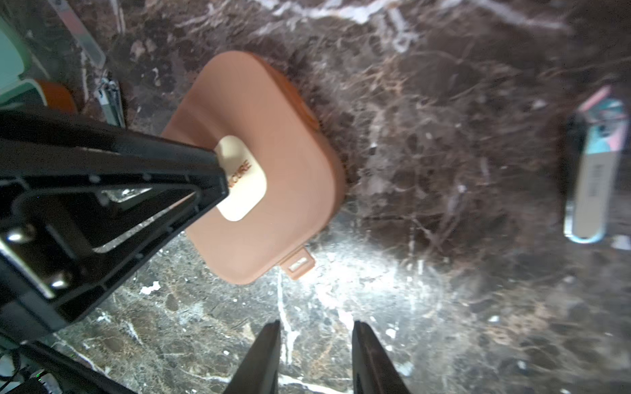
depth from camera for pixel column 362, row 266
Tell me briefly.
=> Approximately 14.3 cm.
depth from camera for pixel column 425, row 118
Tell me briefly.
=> Approximately 11.9 cm.
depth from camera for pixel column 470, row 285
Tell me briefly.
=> Approximately 12.4 cm.
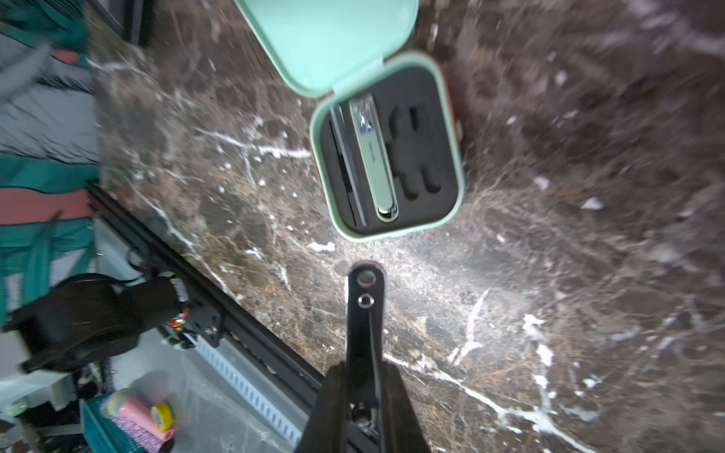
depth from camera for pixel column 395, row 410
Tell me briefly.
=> Approximately 7.0 cm.
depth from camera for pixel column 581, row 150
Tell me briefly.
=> Approximately 14.7 cm.
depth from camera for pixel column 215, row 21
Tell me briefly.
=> Approximately 25.4 cm.
